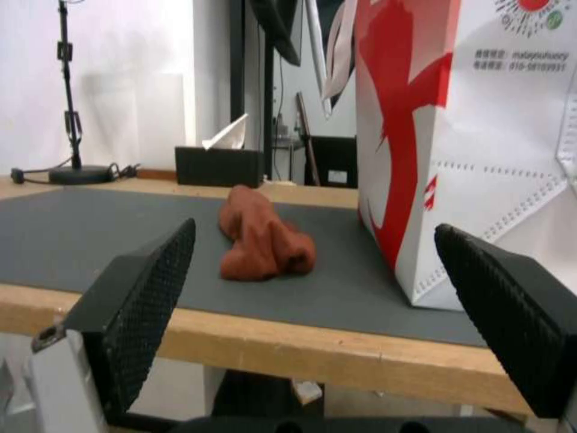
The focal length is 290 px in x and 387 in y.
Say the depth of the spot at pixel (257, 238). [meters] Roughly 0.316 m
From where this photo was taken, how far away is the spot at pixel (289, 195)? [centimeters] Roughly 74.1 cm
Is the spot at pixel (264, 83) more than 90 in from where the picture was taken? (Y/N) N
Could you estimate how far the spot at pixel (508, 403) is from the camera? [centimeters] Roughly 20.2 cm
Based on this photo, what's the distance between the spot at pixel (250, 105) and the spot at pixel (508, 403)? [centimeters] Roughly 112.1 cm
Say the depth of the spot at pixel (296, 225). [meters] Roughly 0.492 m
